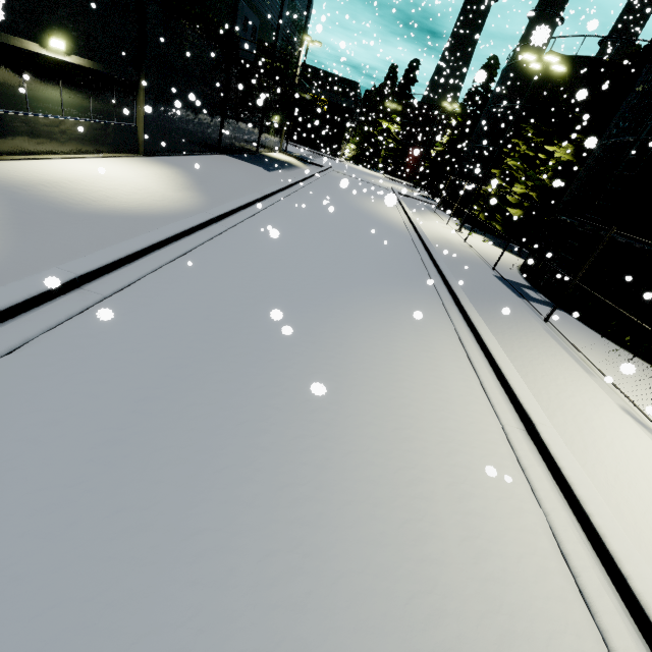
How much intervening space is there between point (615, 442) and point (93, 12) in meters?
17.0

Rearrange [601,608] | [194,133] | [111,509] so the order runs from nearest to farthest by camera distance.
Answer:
[111,509] → [601,608] → [194,133]

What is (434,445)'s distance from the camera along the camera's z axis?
173 inches

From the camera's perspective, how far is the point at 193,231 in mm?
8094

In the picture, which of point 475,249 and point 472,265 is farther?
point 475,249

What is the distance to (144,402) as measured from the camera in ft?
11.9

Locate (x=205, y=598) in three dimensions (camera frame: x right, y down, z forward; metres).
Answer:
(-0.88, 1.99, 2.38)

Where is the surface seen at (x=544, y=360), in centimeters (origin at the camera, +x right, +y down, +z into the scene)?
(541, 84, 807)

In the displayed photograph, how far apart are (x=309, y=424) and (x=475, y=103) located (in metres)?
43.1

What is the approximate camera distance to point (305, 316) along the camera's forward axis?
6391 millimetres

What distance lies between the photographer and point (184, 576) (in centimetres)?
246

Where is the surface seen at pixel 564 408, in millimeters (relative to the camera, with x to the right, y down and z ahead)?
(4755, 1632, 6488)

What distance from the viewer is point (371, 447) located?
159 inches

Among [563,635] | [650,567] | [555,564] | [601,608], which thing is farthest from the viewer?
[650,567]

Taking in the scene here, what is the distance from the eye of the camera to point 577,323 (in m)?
11.6

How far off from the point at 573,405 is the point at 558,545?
3.82 meters

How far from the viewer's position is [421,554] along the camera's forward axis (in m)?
3.12

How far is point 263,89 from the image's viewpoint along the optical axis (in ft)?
81.0

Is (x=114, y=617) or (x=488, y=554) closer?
(x=114, y=617)

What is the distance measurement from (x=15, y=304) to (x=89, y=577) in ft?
11.2

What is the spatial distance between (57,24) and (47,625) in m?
13.3

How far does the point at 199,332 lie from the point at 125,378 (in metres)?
1.31

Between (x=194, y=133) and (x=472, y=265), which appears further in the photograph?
(x=194, y=133)
